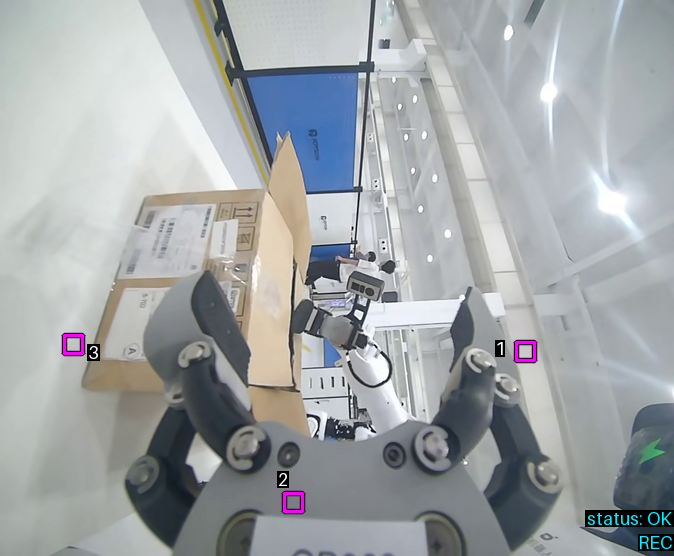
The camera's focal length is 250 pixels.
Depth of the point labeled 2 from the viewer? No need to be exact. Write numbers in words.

Five centimetres.

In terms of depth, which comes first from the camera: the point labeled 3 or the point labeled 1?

The point labeled 3.

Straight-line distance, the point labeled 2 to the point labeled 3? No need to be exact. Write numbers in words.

Twenty-nine centimetres.

